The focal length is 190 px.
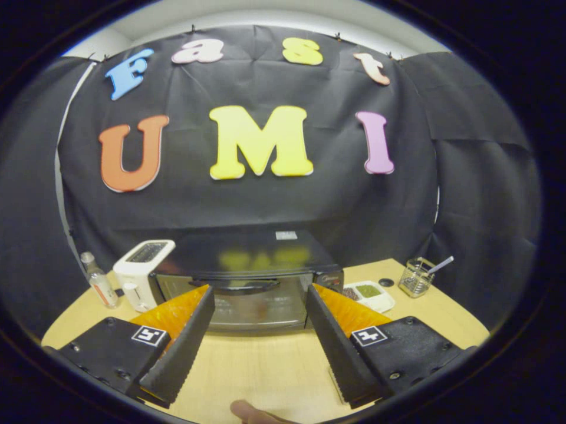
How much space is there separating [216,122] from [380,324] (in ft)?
2.300

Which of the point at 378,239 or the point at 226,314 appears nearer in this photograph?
the point at 226,314

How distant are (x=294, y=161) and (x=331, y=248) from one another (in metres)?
0.402

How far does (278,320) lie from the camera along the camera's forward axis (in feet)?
1.026

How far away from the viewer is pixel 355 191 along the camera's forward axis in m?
0.688

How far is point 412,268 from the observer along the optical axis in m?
0.460

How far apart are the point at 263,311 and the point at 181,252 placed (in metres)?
0.213

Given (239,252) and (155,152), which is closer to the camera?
(239,252)

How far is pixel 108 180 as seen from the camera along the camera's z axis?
46.5cm

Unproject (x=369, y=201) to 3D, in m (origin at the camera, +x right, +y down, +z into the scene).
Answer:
(0.353, -0.051, 0.710)

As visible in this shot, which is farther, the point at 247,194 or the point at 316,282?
the point at 247,194

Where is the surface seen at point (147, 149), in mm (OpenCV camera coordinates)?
(-465, -255, 501)

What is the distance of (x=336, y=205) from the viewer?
684 millimetres

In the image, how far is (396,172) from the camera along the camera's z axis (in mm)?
714

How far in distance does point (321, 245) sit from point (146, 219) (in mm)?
578

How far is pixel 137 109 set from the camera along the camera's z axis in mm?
453

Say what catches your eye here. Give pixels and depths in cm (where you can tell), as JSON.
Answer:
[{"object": "black toaster oven", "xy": [250, 277], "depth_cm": 27.3}, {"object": "white dish", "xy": [371, 294], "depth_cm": 44.4}, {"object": "white pop-up toaster", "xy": [141, 272], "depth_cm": 29.6}, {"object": "wooden table", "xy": [257, 368]}, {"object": "small clear bottle", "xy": [99, 282]}, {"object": "utensil", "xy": [418, 277]}]

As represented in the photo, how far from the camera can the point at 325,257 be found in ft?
1.096
